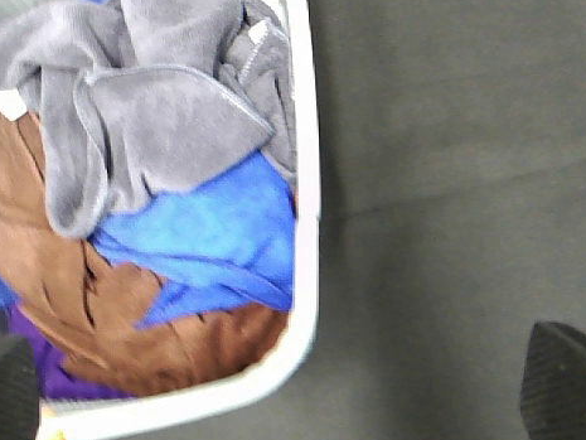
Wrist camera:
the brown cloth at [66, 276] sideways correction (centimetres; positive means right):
-14.3
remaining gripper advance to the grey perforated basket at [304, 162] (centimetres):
21.4
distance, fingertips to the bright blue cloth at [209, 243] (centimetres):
30.2
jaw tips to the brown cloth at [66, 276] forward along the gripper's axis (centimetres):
29.4
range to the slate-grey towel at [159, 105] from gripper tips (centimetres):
32.8
